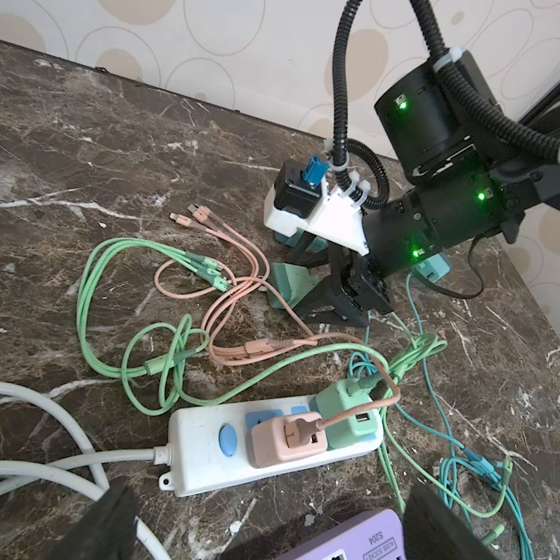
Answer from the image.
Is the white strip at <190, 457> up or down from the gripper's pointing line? It's down in the gripper's frame.
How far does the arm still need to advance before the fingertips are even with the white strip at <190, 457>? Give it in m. Around 0.111 m forward.
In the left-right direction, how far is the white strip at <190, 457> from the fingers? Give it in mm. Should be 50 mm left.
